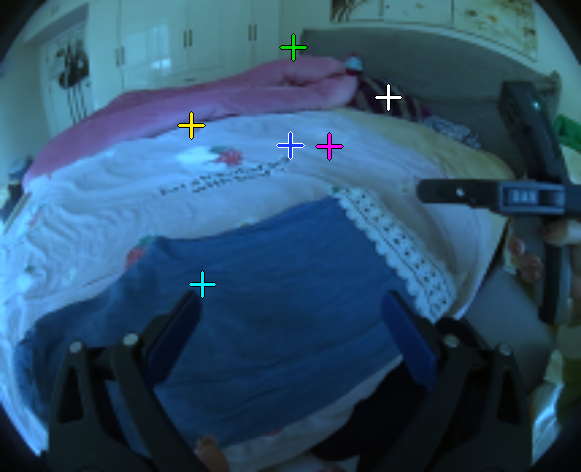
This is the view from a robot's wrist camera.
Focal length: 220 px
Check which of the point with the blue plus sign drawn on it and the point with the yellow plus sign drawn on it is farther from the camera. the point with the yellow plus sign drawn on it
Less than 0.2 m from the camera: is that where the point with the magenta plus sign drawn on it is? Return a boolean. false
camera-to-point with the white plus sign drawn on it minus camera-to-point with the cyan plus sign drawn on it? 0.665 m
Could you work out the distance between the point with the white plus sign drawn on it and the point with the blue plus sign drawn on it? 0.778 m
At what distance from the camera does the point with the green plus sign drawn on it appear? 2.136 m
